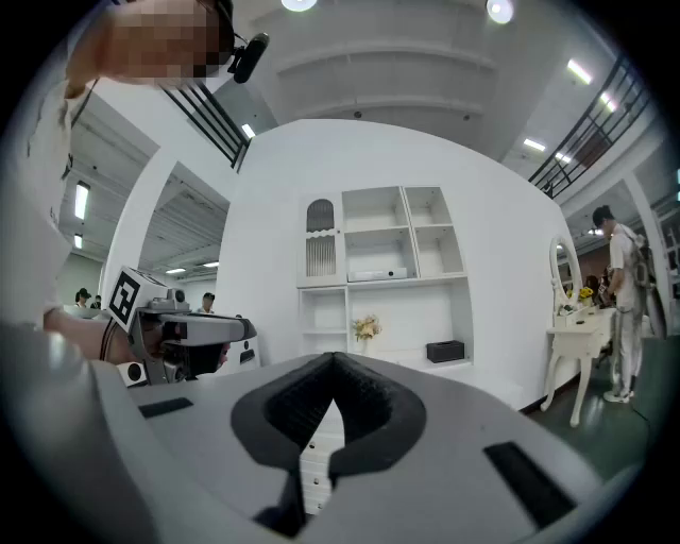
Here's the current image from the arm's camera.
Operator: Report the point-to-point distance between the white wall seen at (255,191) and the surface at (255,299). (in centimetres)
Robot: 116
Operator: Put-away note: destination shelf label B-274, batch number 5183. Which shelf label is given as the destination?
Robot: The destination shelf label is B-274.
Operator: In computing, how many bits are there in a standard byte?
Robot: A standard byte has eight bits.
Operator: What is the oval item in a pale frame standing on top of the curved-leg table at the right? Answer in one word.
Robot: Mirror
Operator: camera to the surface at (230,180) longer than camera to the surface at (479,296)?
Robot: Yep
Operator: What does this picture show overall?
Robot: It is a fisheye view past a gripper into a bright indoor space with white furniture against a wall and several people around.
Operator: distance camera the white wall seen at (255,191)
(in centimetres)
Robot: 152
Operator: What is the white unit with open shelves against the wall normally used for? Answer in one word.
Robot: Storage
